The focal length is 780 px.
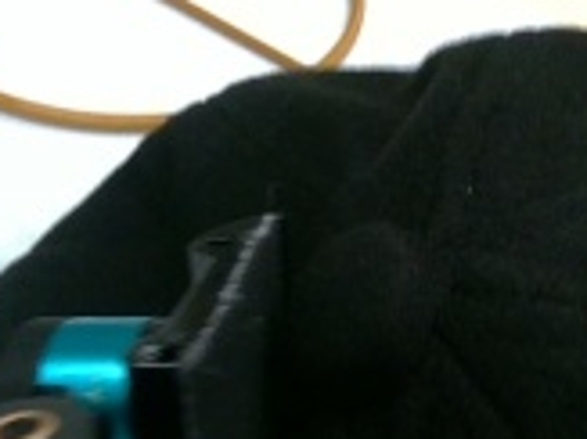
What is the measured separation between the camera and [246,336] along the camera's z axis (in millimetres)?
86

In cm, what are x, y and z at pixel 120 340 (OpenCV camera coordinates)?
(-1.7, 1.2, 8.1)

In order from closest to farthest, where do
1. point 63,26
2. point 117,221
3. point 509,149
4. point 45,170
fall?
point 509,149 → point 117,221 → point 45,170 → point 63,26

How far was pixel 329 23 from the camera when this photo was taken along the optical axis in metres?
0.279

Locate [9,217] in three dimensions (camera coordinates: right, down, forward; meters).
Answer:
(-0.071, 0.000, 0.214)

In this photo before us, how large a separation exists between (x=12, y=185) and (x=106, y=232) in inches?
2.51

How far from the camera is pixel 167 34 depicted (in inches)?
10.65

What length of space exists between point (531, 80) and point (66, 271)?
10.1 centimetres

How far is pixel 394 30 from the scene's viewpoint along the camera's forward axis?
0.277 m

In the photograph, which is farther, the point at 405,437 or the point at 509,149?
the point at 509,149

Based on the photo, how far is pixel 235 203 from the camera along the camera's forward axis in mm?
165

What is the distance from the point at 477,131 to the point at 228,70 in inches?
5.07

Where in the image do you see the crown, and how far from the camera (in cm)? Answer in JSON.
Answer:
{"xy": [505, 160], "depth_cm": 13.5}

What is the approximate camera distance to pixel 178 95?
248 mm

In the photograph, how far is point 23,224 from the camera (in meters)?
0.212

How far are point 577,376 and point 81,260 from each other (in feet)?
0.351

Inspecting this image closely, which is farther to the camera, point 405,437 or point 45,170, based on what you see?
point 45,170

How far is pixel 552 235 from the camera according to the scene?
0.111 m
